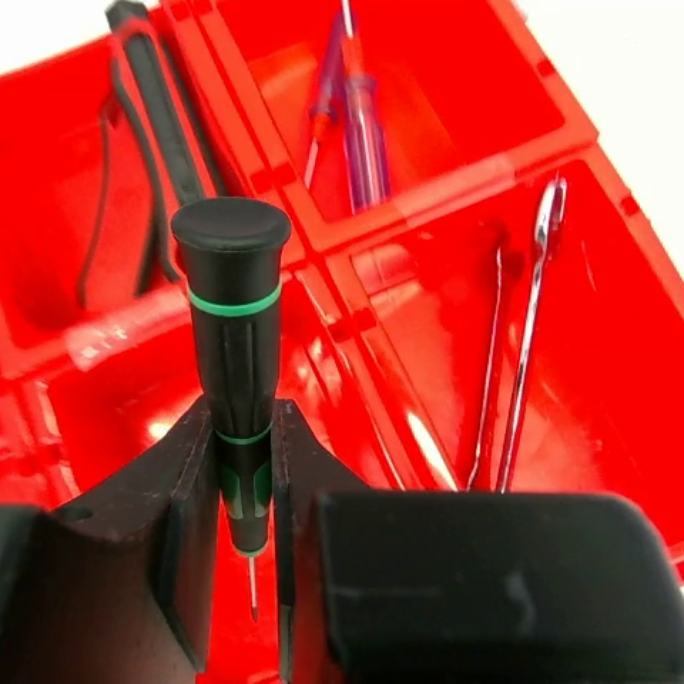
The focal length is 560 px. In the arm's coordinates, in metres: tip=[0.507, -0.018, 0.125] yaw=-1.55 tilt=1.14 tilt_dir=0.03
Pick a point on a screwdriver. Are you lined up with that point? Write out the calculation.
Screwdriver: pixel (230, 238)
Spot straight below the gripper: (245, 411)
Error right in the image ≈ 0.003 m
Error up in the image ≈ 0.016 m
Image right, in the arm's axes = (cos(yaw), sin(yaw)) = (cos(-1.55), sin(-1.55)) = (0.021, -1.000)
Image up, in the arm's axes = (-sin(yaw), cos(yaw)) = (1.000, 0.021)
Move = error right × image right + error up × image up = 0.003 × (0.021, -1.000) + 0.016 × (1.000, 0.021) = (0.016, -0.003) m
Target = tip + move = (0.507, -0.018) + (0.016, -0.003) = (0.523, -0.021) m
Distance to move = √(0.016² + (-0.003)²) = 0.016 m
Lined up (within 0.02 m)? 0.016 < 0.02, so yes
